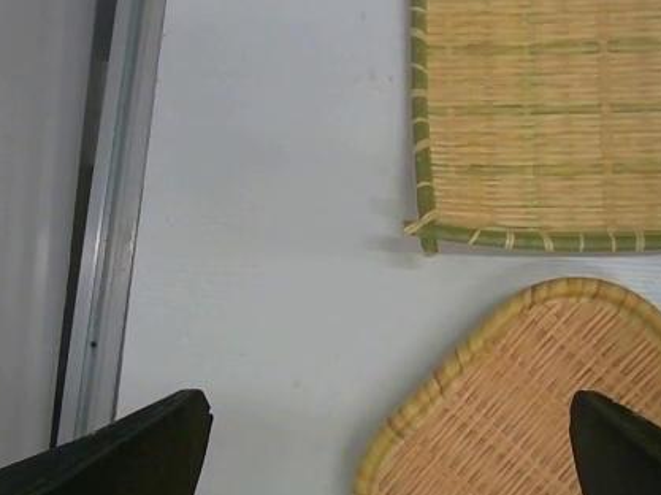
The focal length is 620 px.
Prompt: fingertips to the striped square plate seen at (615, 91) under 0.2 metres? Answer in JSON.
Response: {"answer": false}

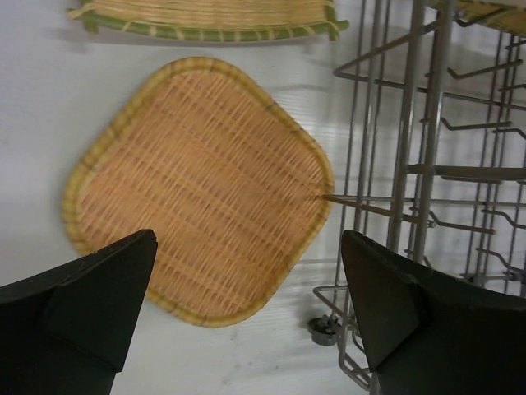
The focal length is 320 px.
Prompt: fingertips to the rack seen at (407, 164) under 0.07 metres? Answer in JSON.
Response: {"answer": false}

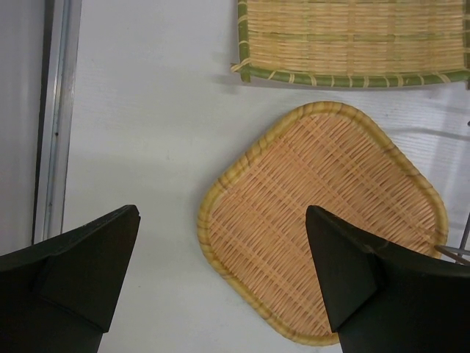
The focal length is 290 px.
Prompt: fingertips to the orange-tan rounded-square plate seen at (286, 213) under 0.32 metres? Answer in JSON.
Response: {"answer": true}

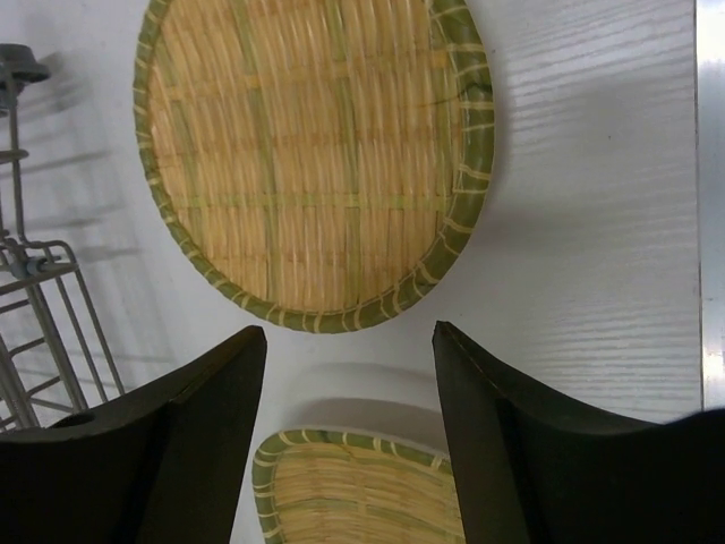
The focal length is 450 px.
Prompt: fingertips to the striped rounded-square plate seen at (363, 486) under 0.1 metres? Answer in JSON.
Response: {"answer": false}

